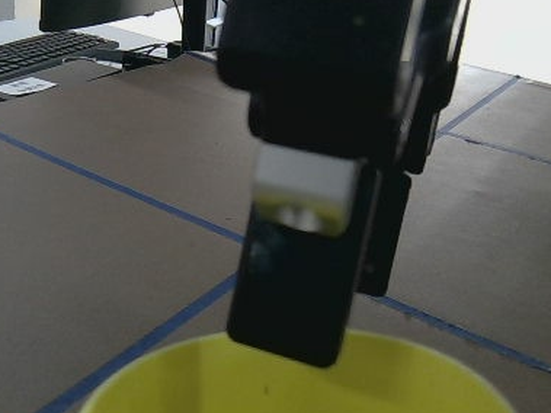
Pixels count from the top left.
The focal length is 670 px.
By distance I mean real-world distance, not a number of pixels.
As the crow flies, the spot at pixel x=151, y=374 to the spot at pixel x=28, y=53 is 119 centimeters.
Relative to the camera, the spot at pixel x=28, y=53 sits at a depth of 121 centimeters.
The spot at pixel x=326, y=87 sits 9 centimeters from the camera.
